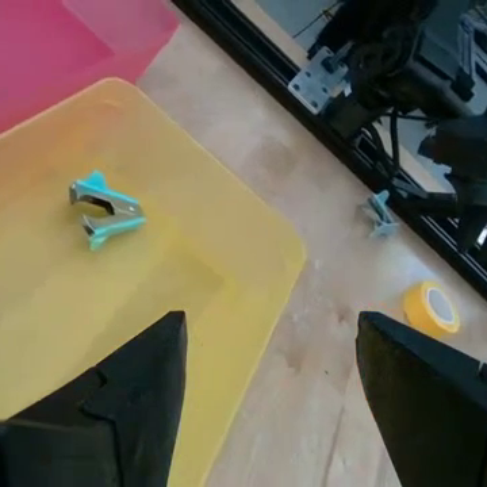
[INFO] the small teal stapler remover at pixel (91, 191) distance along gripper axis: 192mm
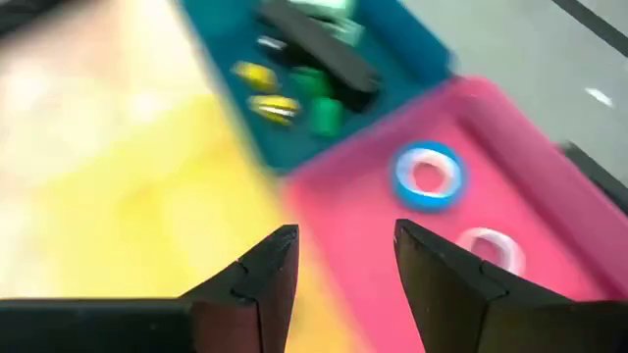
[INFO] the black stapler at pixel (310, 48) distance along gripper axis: 231mm
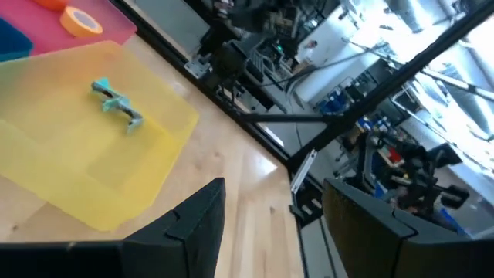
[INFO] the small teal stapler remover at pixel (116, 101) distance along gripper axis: 275mm
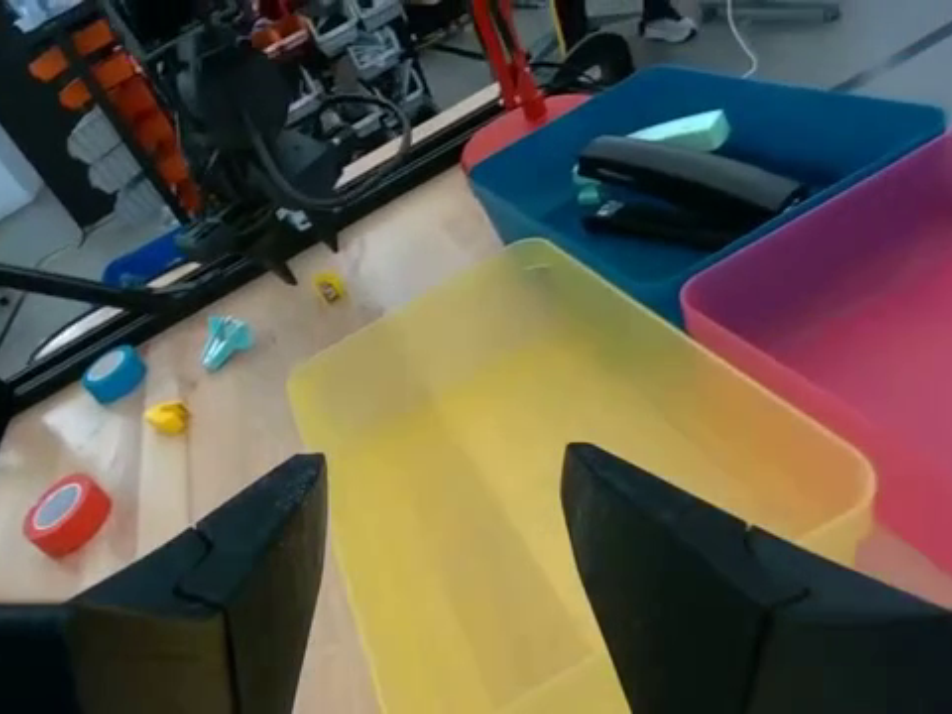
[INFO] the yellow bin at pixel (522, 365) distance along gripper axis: 298mm
